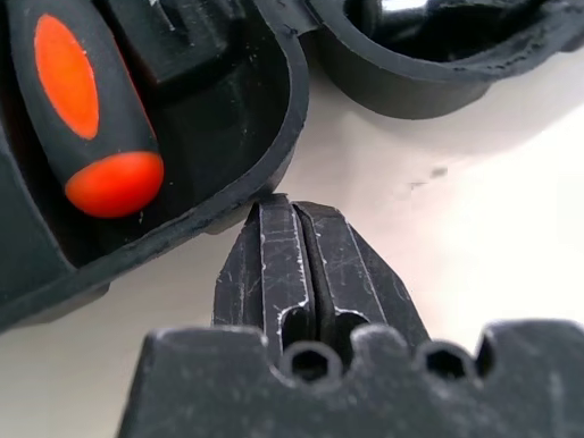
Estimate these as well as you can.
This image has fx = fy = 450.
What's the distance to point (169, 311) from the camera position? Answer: 10.9 centimetres
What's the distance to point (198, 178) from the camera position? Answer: 11.7 centimetres
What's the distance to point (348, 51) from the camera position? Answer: 10.6 centimetres
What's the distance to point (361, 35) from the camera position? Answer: 10.6 centimetres
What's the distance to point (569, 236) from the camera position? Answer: 11.8 centimetres
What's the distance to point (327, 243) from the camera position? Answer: 7.8 centimetres
